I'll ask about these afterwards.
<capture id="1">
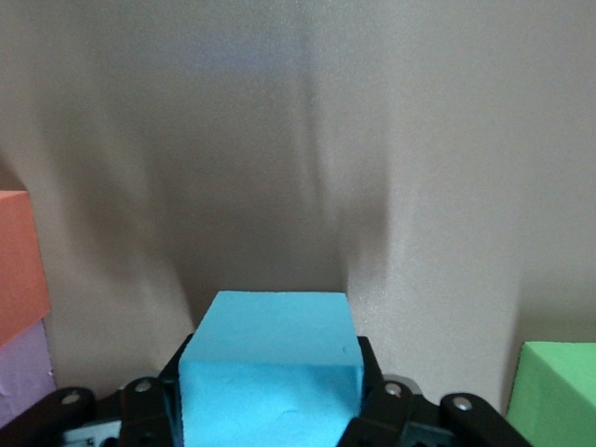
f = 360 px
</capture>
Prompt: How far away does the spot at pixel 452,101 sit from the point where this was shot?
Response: 0.153 m

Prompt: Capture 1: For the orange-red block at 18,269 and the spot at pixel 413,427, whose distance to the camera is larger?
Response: The orange-red block at 18,269

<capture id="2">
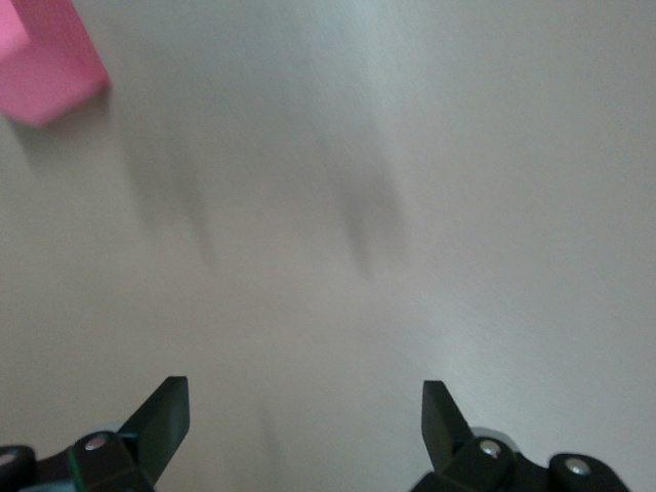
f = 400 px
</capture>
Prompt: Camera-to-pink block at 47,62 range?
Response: 0.207 m

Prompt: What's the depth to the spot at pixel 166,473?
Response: 0.274 m

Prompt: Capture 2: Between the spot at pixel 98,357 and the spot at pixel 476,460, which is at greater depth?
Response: The spot at pixel 98,357

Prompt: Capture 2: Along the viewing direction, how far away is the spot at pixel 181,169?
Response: 0.251 m

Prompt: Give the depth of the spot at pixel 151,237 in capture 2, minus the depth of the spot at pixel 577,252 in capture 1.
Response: 0.085 m

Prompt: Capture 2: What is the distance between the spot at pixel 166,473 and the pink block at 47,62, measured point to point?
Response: 0.265 m

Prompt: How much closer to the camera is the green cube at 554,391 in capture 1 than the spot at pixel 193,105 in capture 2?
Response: 0.084 m

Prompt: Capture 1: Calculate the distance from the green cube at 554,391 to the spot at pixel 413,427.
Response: 0.105 m

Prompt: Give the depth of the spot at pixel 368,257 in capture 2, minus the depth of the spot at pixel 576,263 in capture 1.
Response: 0.074 m

